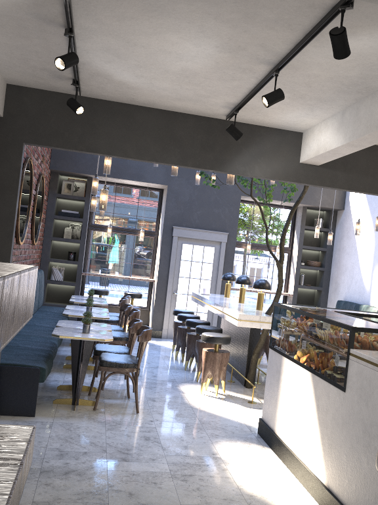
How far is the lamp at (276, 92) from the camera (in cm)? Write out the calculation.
Edges: (278, 74), (262, 102)
Physical size: about 22.2 cm
Size in the image = sqrt((278 - 262)^2 + (102 - 74)^2) = 32 px
Focal length: about 580 px
Distance = focal length * physical size / size in the image = 580 * 22.2 / 32 = 402.4 cm
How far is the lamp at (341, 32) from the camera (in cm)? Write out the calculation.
Edges: (340, 9), (347, 57)
Physical size: about 23.7 cm
Size in the image = sqrt((347 - 340)^2 + (57 - 9)^2) = 49 px
Distance = focal length * physical size / size in the image = 580 * 23.7 / 49 = 280.5 cm
